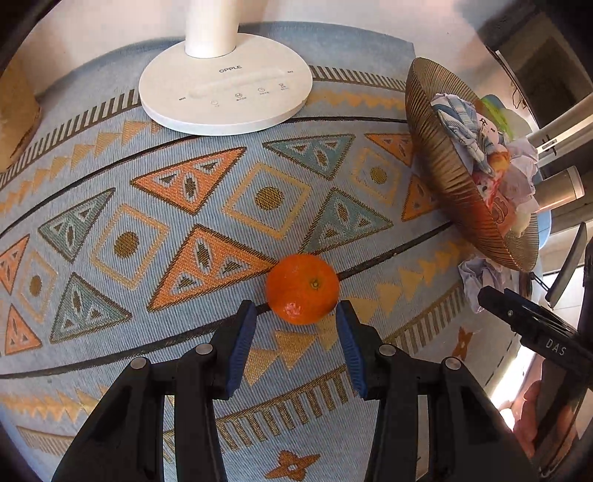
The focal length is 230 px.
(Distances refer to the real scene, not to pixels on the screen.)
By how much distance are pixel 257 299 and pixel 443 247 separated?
0.590 ft

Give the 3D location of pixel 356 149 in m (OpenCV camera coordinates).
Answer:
(0.055, -0.085, 0.181)

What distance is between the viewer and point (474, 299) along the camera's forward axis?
16.5cm

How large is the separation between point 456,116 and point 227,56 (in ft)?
0.689

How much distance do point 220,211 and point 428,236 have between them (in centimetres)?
17.9

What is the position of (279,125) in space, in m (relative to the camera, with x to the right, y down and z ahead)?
(-0.012, -0.098, 0.164)

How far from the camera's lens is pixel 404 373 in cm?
6.1

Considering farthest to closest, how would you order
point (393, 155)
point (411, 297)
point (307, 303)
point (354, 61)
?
point (354, 61), point (393, 155), point (411, 297), point (307, 303)

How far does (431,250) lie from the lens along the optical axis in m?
0.183

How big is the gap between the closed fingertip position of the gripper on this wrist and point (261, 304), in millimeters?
19

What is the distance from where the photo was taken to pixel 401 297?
0.162m

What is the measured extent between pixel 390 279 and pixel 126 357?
0.193 metres

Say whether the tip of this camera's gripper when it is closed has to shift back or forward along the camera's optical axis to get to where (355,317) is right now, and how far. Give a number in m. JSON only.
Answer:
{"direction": "back", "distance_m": 0.031}

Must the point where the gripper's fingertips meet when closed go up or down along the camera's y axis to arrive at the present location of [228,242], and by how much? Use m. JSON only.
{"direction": "up", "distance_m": 0.038}

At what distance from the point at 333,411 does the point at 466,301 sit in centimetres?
17.6

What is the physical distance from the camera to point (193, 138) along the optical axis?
0.142m

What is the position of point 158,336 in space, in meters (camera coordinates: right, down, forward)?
(-0.081, 0.053, 0.110)

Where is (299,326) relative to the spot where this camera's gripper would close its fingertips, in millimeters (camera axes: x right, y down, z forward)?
(4, 14, 6)

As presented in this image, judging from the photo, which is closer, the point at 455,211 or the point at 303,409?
the point at 303,409

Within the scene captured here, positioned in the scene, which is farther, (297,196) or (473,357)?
(473,357)

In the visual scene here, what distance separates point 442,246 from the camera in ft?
0.620

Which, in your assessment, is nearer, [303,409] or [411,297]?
[303,409]

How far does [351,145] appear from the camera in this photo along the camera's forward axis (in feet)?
0.592

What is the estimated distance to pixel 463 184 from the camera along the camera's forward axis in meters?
0.122

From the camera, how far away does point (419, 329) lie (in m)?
0.162

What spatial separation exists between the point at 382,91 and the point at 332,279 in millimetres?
252

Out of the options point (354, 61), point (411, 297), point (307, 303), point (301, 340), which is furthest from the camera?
point (354, 61)
